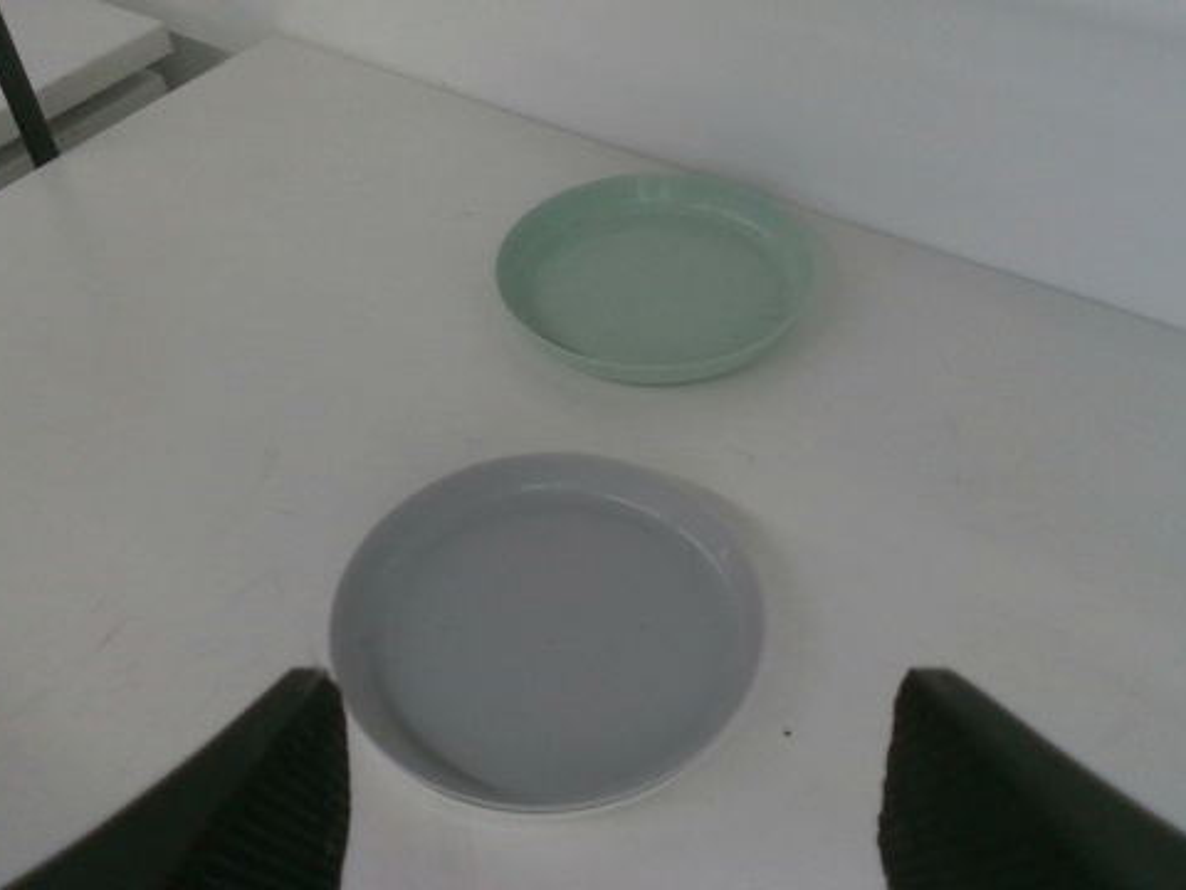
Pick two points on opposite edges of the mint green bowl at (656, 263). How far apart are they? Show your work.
Actual size ~ 17.5 cm
Edges: (497, 279), (811, 279)
Size in the image = 811 - 497 = 314 px
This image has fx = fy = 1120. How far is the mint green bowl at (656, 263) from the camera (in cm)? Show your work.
Depth = focal length * actual size / size in the image = 1120 * 17.5 / 314 = 62.4 cm
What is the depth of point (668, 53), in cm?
71.2
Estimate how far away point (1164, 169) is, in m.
0.576
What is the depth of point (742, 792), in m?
0.444
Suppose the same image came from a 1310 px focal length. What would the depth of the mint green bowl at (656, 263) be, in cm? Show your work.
Depth = focal length * actual size / size in the image = 1310 * 17.5 / 314 = 73.0 cm
